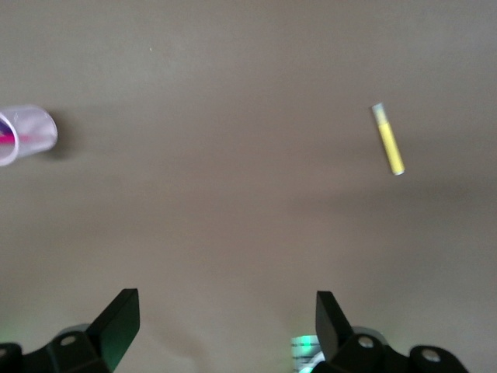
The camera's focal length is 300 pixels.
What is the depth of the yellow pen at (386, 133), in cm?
53.8
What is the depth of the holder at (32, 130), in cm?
54.0
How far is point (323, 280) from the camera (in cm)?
62.6
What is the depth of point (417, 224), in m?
0.57
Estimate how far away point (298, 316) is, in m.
0.66
